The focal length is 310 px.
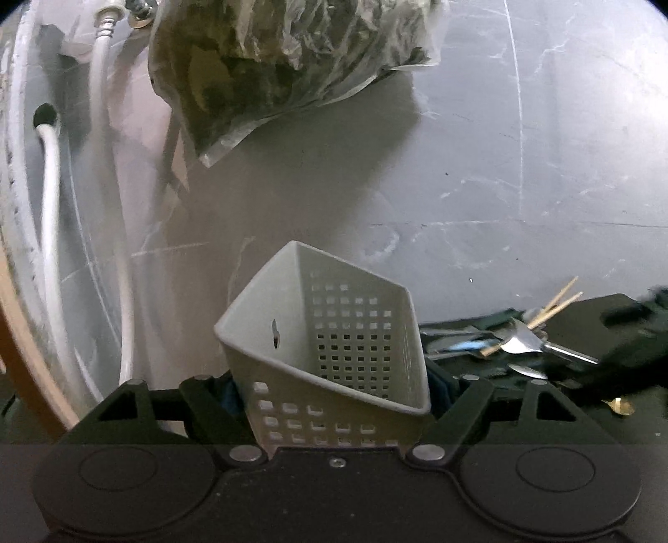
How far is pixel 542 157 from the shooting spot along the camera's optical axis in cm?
33.2

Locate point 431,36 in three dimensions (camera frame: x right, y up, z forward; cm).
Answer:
(8.6, 22.9, 21.1)

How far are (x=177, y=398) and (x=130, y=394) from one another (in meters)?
0.02

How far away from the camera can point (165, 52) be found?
13.6cm

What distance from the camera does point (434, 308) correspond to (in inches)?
16.09

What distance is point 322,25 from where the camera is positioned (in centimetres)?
15.8

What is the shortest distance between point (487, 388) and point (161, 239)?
38.4 cm

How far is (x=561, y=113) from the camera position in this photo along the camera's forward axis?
305mm

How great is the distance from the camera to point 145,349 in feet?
1.34

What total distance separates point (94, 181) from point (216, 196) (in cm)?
18.6

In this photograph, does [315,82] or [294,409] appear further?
[315,82]

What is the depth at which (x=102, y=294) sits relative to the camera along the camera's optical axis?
1.202 ft

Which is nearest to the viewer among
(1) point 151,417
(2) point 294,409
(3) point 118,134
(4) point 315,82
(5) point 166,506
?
(5) point 166,506

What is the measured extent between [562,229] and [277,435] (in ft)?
1.53

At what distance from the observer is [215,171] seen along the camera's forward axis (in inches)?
12.63

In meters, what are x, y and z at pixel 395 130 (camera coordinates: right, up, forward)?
(0.065, 0.173, 0.317)

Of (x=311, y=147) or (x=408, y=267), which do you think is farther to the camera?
(x=408, y=267)

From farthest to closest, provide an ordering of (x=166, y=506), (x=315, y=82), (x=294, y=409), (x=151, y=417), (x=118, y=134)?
1. (x=118, y=134)
2. (x=315, y=82)
3. (x=294, y=409)
4. (x=151, y=417)
5. (x=166, y=506)

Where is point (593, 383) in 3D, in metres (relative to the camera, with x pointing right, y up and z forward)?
(0.282, -0.108, 0.246)

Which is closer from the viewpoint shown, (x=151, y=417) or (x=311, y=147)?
(x=151, y=417)

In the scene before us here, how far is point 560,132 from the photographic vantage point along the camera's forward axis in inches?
12.45

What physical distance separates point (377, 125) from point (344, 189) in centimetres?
8.4
